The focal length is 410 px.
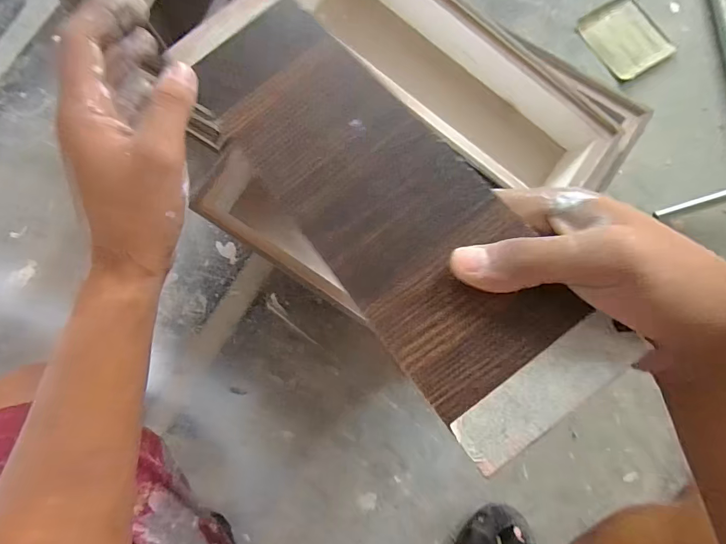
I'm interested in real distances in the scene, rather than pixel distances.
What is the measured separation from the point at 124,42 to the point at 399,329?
25.3cm

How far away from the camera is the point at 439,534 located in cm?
57.2

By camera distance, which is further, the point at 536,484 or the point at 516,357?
the point at 536,484

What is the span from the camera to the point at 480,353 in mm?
189

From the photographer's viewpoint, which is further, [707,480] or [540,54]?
[540,54]

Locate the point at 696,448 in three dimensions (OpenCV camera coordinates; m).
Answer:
(0.165, 0.087, 0.214)

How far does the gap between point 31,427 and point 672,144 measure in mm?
834

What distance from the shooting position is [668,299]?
0.16 m

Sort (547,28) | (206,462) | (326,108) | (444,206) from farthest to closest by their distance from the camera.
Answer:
1. (547,28)
2. (206,462)
3. (326,108)
4. (444,206)

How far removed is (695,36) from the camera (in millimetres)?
700

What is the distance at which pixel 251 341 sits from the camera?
59.5cm

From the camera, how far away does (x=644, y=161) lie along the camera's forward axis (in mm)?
653

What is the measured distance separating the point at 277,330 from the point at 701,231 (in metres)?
0.67

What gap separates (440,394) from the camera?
0.19 metres

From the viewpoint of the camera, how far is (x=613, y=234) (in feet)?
0.55

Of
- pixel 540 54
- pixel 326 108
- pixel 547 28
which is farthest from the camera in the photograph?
pixel 547 28

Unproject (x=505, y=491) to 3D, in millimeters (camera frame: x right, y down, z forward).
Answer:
(194, 301, 582)

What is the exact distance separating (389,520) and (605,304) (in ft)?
1.71

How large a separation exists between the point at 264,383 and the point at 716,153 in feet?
2.52

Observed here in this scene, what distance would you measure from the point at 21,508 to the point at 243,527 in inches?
16.22

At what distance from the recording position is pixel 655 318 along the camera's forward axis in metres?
0.17

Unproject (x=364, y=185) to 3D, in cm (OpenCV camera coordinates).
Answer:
(0.1, -4.7, 21.9)

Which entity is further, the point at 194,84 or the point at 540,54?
the point at 540,54
